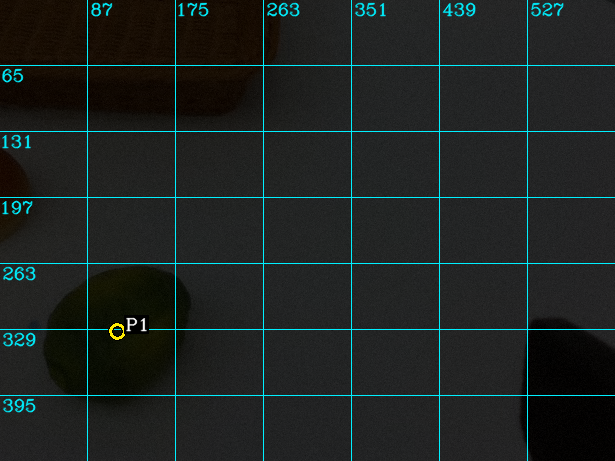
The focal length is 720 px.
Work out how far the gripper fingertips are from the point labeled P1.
The straight-line distance between the gripper tips and the point labeled P1 is 25.4 centimeters.

